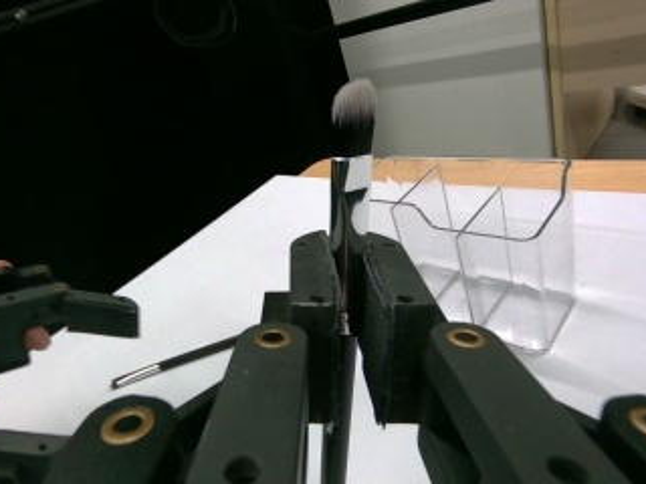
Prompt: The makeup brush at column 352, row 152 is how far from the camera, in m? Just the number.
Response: 0.089

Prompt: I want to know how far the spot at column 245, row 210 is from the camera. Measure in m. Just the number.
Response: 0.596

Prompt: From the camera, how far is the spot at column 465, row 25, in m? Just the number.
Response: 1.372

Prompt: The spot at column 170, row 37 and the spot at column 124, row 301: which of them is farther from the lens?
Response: spot at column 170, row 37

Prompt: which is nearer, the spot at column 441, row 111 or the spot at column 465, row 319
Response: spot at column 465, row 319

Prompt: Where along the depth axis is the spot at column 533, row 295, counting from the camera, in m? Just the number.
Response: 0.245

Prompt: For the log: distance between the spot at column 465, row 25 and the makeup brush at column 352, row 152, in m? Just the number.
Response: 1.504

